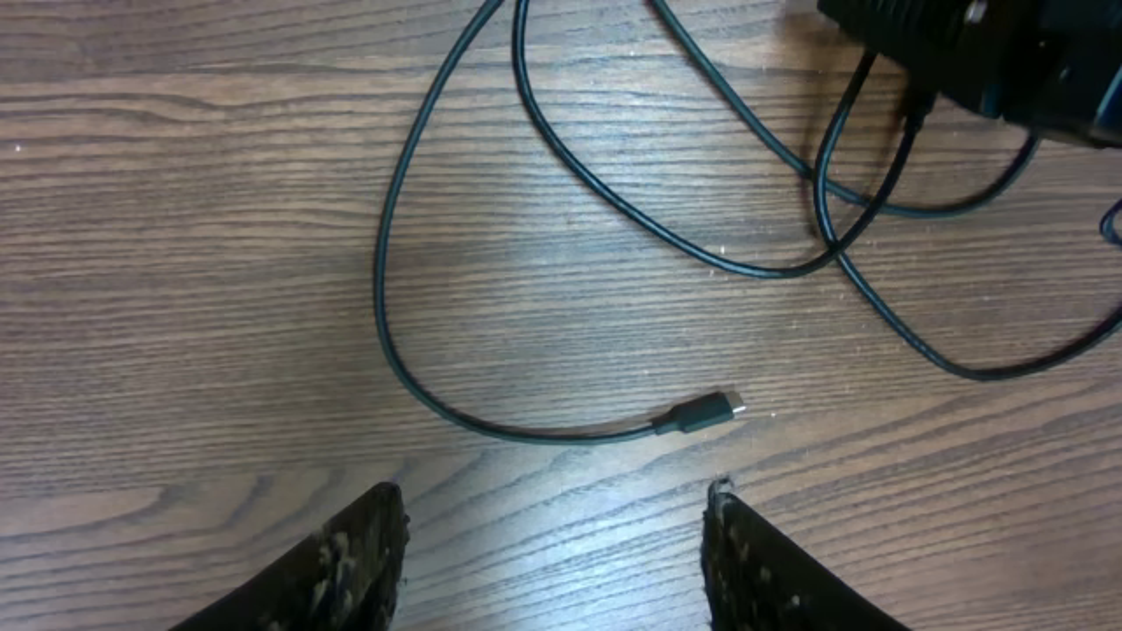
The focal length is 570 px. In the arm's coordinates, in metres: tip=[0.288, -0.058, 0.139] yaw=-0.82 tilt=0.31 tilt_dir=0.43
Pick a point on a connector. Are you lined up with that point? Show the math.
Connector: pixel (714, 409)
Spot straight below the gripper: (525, 340)
Offset right in the image ≈ 0.085 m
Offset up in the image ≈ -0.032 m
Image right, in the arm's axes = (cos(yaw), sin(yaw)) = (cos(-0.82), sin(-0.82)) = (0.682, -0.731)
Image up, in the arm's axes = (-sin(yaw), cos(yaw)) = (0.731, 0.682)
Move = offset right × image right + offset up × image up = 0.085 × (0.682, -0.731) + (-0.032) × (0.731, 0.682) = (0.035, -0.084) m
Target = tip + move = (0.288, -0.058) + (0.035, -0.084) = (0.323, -0.142) m
Length of the move = √(0.035² + (-0.084)²) = 0.091 m
Lined up (within 0.02 m)? 0.091 ≥ 0.02, so no
